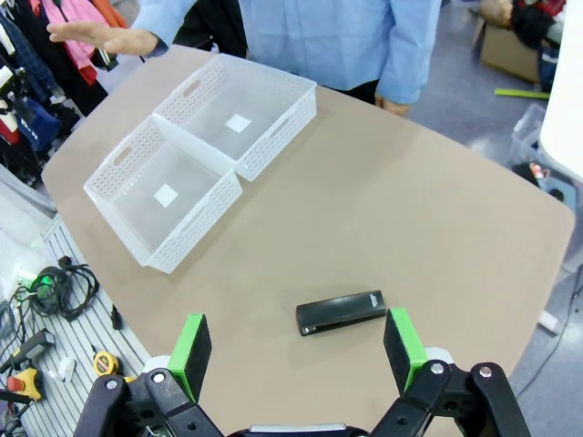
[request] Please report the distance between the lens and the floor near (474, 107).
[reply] 65.9in, roughly.
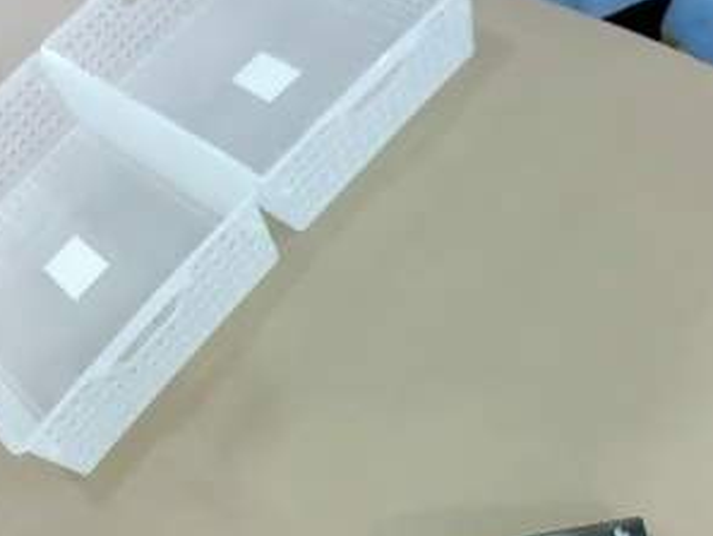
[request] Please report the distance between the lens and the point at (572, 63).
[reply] 23.6in, roughly.
